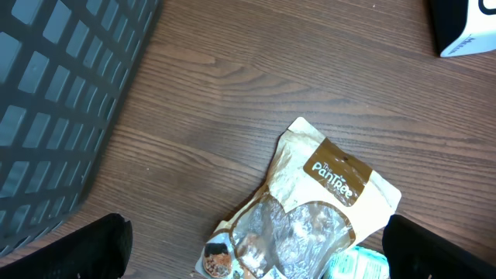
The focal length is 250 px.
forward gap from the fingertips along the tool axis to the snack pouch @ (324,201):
15.5 centimetres
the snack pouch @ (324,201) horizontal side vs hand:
right
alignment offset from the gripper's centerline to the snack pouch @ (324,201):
right 8.6 centimetres / down 11.7 centimetres
